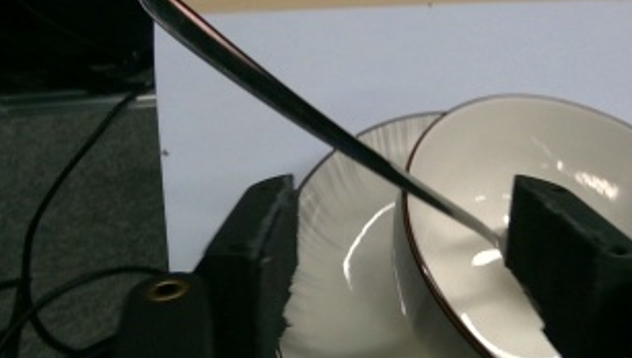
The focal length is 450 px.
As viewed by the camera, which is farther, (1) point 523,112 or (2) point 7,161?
(2) point 7,161

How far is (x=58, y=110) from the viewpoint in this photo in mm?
1166

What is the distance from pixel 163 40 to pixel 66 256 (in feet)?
2.543

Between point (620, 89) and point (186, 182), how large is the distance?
0.297m

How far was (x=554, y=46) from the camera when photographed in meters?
0.323

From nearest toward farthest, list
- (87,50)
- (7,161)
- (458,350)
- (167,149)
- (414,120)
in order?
(458,350) < (414,120) < (167,149) < (7,161) < (87,50)

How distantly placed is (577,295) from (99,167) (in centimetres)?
111.7

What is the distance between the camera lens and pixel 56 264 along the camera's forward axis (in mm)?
906

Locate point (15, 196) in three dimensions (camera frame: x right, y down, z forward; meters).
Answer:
(-0.622, 0.037, 1.001)

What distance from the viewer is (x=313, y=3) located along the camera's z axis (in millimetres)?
370

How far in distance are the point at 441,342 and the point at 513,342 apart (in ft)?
0.238

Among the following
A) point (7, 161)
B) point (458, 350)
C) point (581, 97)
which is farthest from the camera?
point (7, 161)

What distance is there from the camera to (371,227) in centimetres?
19.3

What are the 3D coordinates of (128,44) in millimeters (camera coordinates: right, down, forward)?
(-486, -354, 1231)

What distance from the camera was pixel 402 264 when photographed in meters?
0.122

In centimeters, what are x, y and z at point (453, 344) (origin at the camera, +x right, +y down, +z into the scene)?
(3.3, 4.0, 10.4)

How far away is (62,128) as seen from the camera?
1.128 m

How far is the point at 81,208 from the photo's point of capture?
98.8 centimetres

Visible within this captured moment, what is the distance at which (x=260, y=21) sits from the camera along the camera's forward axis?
0.310 metres

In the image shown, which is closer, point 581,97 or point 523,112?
point 523,112

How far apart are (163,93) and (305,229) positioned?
13.3cm

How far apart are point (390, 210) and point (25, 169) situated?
1.074 meters

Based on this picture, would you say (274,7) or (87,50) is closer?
(274,7)
